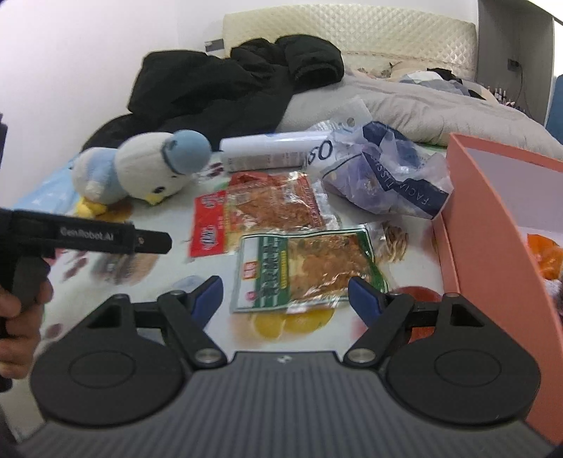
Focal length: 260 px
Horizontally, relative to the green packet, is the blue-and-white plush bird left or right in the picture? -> Left
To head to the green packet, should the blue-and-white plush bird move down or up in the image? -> Down
